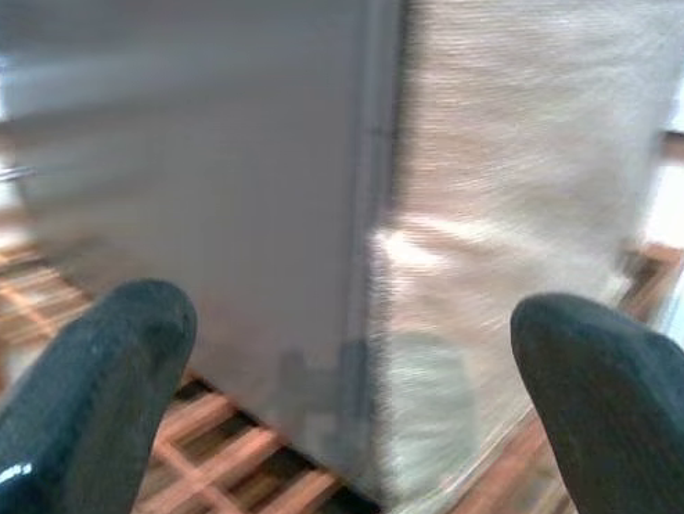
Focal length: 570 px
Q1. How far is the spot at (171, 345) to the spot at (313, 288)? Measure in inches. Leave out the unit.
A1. 7.5

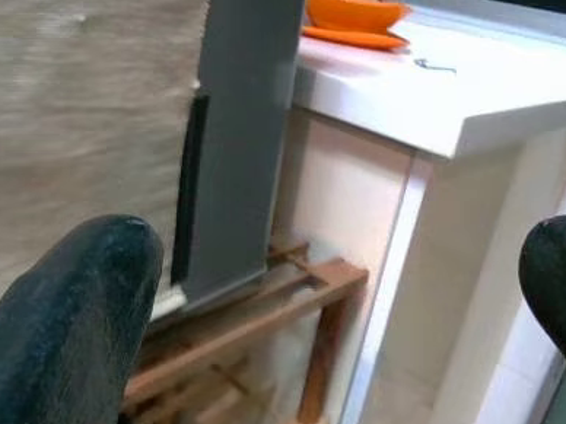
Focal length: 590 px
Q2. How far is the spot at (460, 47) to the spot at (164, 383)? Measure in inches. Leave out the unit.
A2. 29.5

